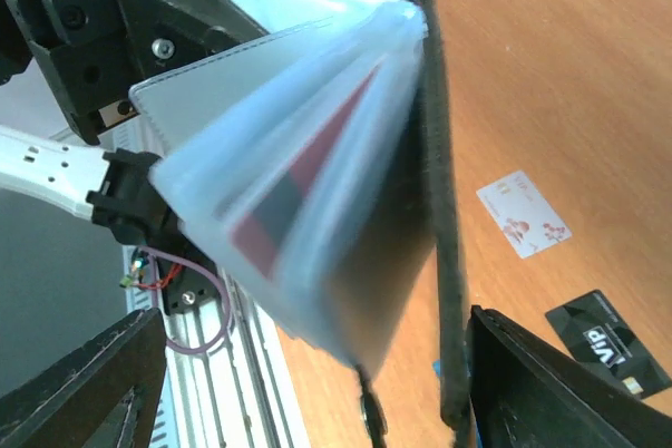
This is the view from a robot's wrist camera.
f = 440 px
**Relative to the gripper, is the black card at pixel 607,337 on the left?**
No.

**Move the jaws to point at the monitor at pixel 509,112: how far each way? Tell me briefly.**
I can't tell, because I don't see any monitor.

